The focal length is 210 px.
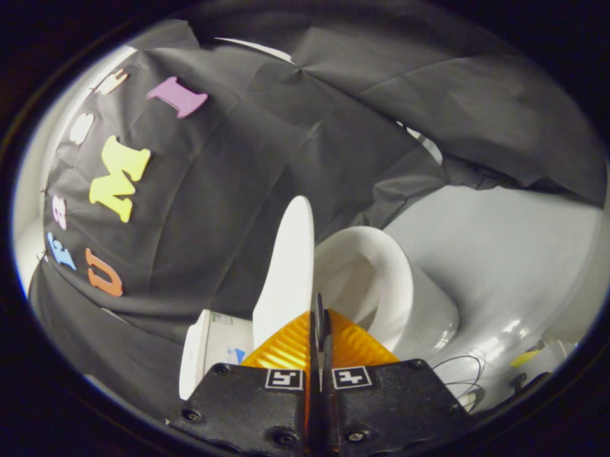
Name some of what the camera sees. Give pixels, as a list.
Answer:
- raised toilet lid [288, 266]

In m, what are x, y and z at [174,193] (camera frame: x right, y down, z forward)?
(-0.586, -0.181, 0.766)

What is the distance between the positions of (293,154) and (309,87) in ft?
1.195

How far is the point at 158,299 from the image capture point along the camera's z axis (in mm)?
916

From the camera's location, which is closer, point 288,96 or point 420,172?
point 288,96

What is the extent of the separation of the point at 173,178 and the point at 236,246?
48.8 centimetres

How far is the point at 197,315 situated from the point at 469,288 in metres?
1.385

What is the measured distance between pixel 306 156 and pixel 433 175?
1.976ft

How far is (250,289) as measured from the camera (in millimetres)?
1106

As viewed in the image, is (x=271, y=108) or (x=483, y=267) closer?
(x=483, y=267)

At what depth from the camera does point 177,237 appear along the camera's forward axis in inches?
33.31

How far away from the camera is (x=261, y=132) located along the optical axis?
0.793 meters

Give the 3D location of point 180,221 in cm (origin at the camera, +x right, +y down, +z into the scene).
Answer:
(-57.9, -4.1, 82.5)

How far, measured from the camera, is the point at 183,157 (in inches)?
28.33

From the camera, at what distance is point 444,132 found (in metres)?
0.478

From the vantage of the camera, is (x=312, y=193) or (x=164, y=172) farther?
(x=312, y=193)

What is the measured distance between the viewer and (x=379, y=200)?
101.0 centimetres

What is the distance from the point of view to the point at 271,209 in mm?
959
